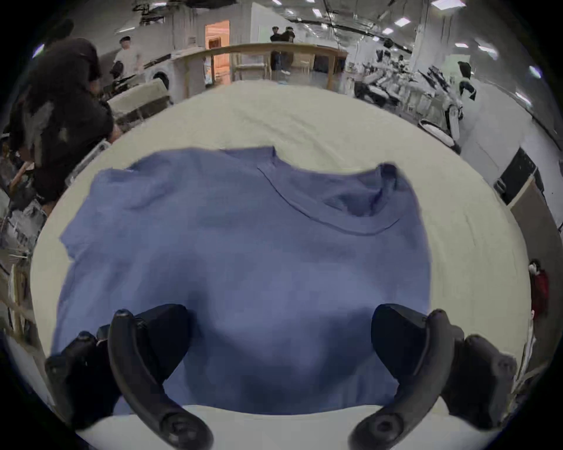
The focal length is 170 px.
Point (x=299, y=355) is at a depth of 92 millimetres.
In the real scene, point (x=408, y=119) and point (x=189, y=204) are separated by 3771 millimetres, point to point.
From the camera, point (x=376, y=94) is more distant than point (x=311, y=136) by 1797 millimetres.
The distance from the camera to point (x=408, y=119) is 2136 millimetres.
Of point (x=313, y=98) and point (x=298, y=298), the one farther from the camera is point (x=313, y=98).
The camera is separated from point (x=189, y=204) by 154 millimetres.
